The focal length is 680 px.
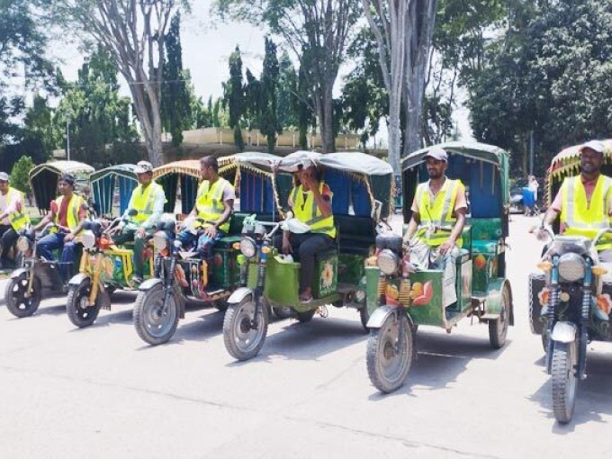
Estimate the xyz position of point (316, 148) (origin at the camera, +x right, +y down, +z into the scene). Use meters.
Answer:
(0.64, -5.07, 42.47)

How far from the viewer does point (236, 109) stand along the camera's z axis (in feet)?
128

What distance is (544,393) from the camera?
5.36m

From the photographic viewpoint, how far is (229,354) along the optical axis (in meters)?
6.55

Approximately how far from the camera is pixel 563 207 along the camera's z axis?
226 inches

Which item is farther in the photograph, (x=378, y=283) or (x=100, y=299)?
(x=100, y=299)

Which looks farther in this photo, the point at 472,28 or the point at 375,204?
the point at 472,28

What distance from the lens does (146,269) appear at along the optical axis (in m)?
8.20

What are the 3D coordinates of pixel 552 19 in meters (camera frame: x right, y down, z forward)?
(10.48, -8.95, 29.30)

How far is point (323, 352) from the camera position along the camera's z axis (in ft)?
22.3

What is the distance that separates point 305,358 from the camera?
6.54 metres

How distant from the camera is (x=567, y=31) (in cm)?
2882

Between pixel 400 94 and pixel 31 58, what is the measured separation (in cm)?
2528

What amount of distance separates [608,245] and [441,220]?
1447 millimetres

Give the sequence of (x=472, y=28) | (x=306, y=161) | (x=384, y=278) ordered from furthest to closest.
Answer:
1. (x=472, y=28)
2. (x=306, y=161)
3. (x=384, y=278)

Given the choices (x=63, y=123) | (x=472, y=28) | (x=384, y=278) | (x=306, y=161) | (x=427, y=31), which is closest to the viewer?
(x=384, y=278)

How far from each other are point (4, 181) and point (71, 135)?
32395 mm

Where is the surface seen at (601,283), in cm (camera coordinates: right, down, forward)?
(216, 40, 504)

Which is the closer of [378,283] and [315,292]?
[378,283]

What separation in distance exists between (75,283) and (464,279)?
4.35m

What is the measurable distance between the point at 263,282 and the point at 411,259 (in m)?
1.56

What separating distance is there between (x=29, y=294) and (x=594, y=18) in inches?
1073

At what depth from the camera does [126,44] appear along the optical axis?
25743mm
